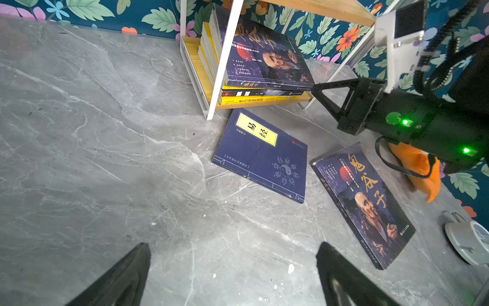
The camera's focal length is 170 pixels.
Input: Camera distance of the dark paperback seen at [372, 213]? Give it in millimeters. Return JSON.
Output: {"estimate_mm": 355}
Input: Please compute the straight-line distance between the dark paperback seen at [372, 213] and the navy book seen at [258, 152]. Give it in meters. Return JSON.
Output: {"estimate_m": 0.269}
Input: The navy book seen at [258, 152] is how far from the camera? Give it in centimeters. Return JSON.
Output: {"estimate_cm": 34.0}
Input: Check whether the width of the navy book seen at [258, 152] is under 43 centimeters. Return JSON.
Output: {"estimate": true}
